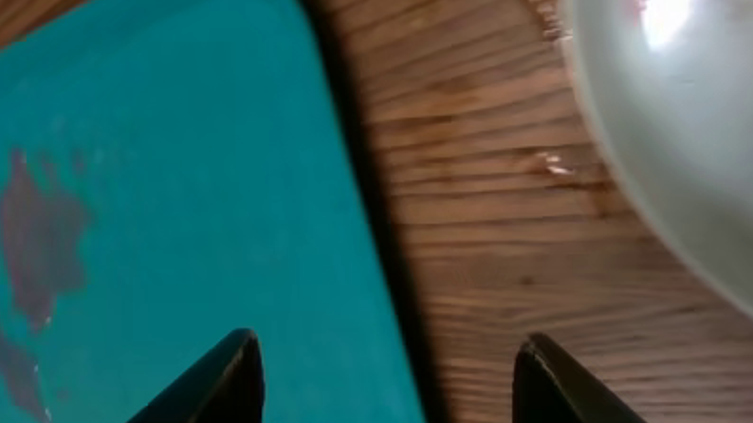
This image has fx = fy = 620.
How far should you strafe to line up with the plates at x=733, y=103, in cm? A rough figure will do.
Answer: right: 9 centimetres
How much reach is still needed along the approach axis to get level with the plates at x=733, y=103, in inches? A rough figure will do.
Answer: ~3 inches
